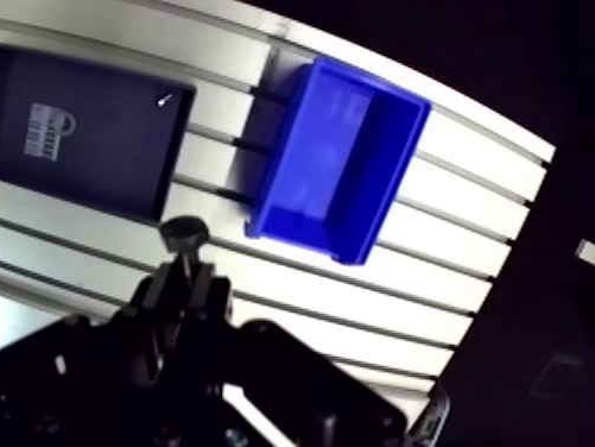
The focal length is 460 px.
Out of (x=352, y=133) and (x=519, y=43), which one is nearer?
(x=352, y=133)

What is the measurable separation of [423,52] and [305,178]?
3.362 ft

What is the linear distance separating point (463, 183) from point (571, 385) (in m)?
2.23

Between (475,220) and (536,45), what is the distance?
47.15 inches

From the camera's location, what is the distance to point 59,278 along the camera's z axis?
0.43 metres

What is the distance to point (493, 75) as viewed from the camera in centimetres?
132.4

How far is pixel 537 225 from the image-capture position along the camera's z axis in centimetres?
158.2

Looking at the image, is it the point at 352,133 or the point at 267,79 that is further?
the point at 352,133

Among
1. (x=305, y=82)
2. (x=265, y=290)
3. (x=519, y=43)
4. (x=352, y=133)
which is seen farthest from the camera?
(x=519, y=43)

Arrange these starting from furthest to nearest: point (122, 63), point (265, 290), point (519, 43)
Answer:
point (519, 43), point (265, 290), point (122, 63)

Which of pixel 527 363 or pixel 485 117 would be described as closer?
pixel 485 117

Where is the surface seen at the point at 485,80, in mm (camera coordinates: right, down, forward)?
(607, -460, 1326)

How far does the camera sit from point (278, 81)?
398mm

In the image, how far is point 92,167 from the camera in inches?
15.49

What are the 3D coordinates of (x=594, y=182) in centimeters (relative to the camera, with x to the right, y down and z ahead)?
(120.0, -17.1, 154.7)

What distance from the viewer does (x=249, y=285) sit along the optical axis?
465 mm

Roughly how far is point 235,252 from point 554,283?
1739 mm

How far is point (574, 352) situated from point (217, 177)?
221.4cm

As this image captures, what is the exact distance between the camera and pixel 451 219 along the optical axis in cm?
47.9

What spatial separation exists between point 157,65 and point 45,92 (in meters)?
0.11

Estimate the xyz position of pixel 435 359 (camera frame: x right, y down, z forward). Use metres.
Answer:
(0.175, 0.170, 0.539)

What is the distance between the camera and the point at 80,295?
1.450 feet

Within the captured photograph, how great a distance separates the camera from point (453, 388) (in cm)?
184.1
